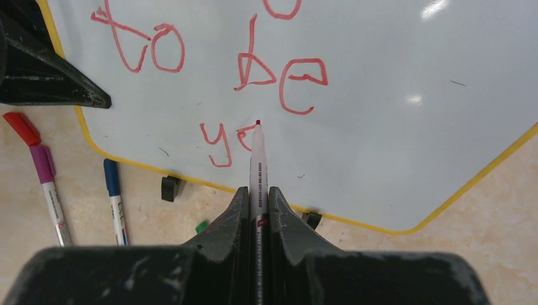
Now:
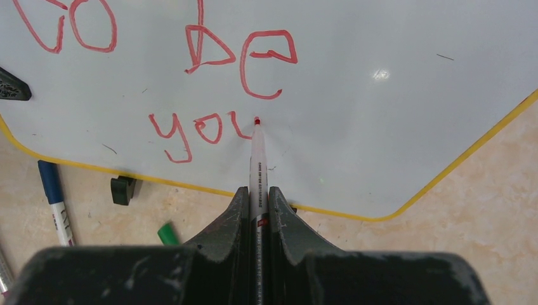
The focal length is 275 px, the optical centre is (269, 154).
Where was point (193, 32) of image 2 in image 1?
[243, 59]
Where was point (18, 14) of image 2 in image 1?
[115, 44]
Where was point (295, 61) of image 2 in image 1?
[326, 84]
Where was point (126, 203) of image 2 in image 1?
[172, 199]
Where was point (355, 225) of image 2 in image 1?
[377, 237]
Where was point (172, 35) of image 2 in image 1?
[227, 61]
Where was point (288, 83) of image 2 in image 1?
[320, 102]
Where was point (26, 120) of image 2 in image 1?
[103, 124]
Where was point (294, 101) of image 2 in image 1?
[323, 117]
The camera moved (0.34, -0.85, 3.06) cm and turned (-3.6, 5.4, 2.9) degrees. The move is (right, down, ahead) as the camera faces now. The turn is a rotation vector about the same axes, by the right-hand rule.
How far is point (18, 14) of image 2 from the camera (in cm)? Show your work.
Same point in image 1: (115, 44)
Lens distortion: small
Corrected for the turn = (115, 44) rotated by (3.6, -5.4, -2.9) degrees = (67, 25)
Parallax in x = 67 - 18 = 49 px
Pixels from centre = 67 - 269 = -202 px
Depth = (focal length * move right - pixels from centre * move ahead) / parallax = (275 * 0.34 - (-202) * 3.06) / 49 = (93.5 - (-618.12)) / 49 = 711.62 / 49 = 14.5 cm
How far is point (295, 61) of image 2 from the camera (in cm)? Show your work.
Same point in image 1: (326, 84)
Lens distortion: small
Corrected for the turn = (326, 84) rotated by (3.6, -5.4, -2.9) degrees = (296, 64)
Parallax in y = 64 - 61 = 3 px, too small to triangulate
Depth ~ 15.8 cm
